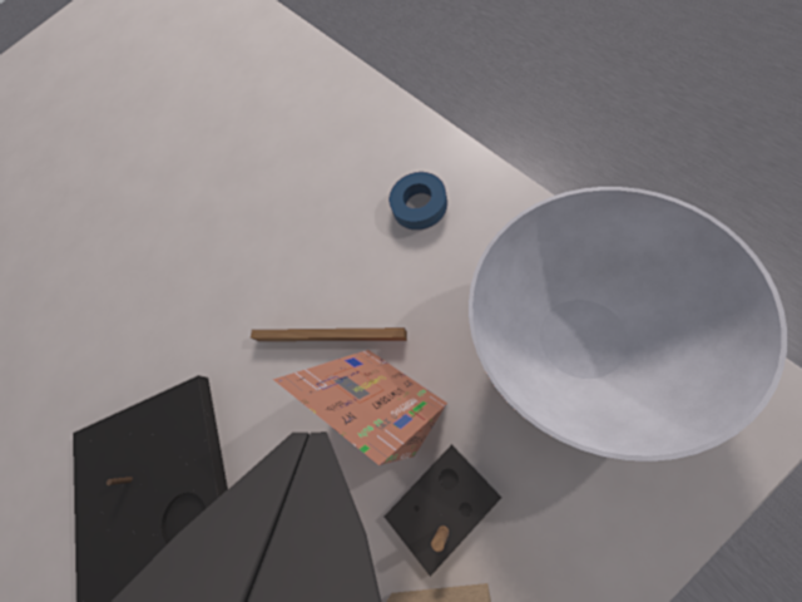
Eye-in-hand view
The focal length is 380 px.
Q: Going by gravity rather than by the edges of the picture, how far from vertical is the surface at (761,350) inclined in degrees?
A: 11 degrees
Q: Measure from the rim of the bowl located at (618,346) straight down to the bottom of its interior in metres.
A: 0.087 meters
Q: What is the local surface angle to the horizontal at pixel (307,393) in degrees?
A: 65 degrees
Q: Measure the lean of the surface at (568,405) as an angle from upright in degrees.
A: 45 degrees
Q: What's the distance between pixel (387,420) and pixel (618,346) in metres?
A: 0.214 meters
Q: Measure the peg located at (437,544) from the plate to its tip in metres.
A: 0.039 meters
